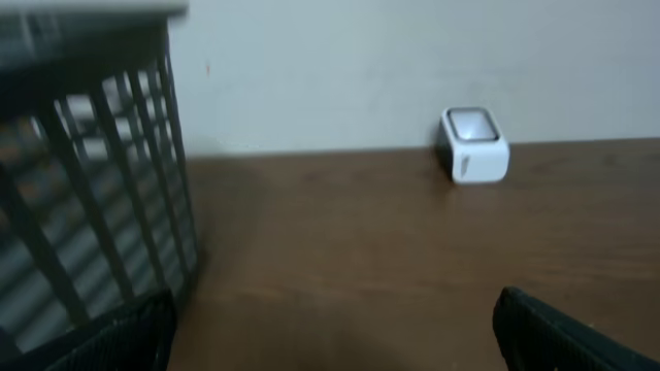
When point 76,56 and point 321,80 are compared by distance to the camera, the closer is point 76,56.
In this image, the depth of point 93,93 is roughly 187 mm.
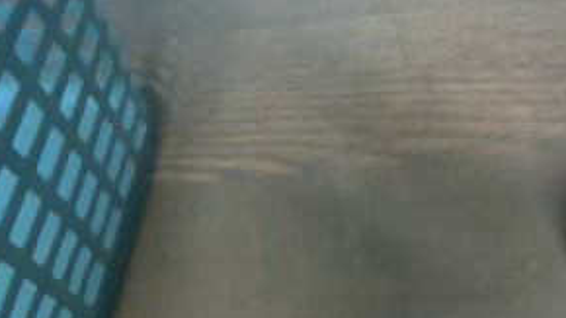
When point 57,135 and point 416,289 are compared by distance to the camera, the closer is point 57,135.
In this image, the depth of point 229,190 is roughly 459 mm.
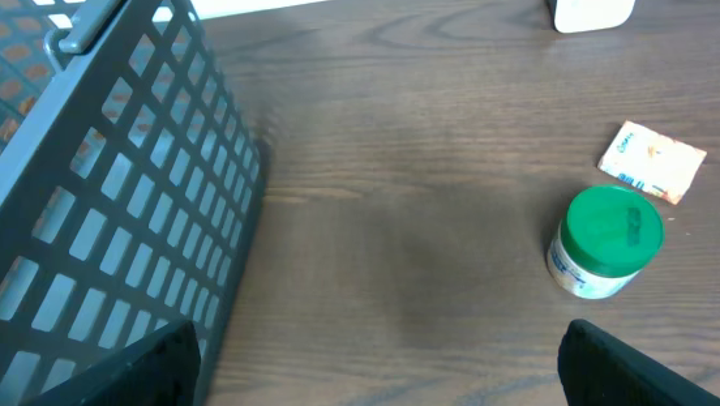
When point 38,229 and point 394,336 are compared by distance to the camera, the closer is point 38,229.
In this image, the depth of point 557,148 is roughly 433 mm.
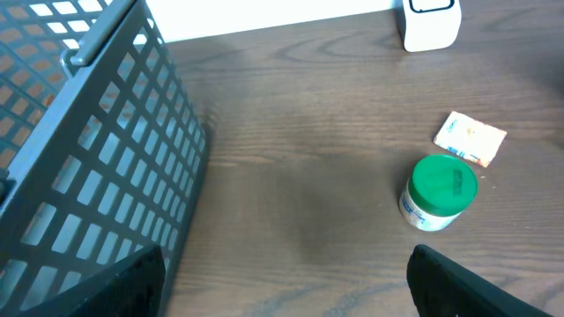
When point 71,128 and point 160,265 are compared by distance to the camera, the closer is point 160,265.
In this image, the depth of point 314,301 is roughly 345 mm.
